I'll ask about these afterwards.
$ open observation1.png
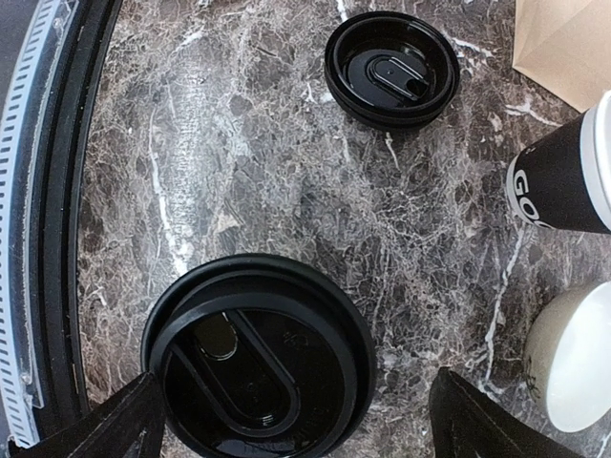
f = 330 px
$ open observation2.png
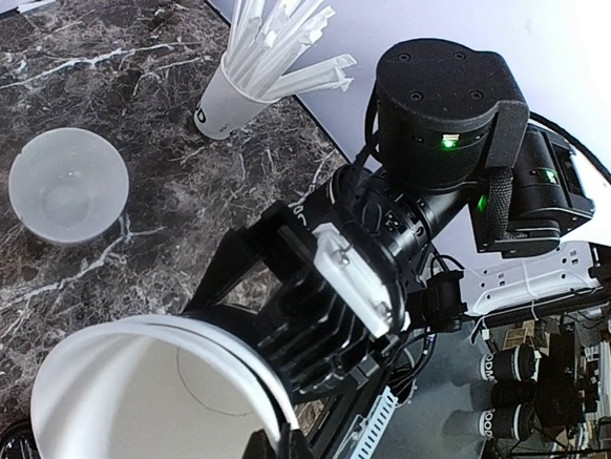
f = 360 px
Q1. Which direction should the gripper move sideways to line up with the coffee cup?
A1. left

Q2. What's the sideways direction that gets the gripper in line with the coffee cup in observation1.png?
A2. right

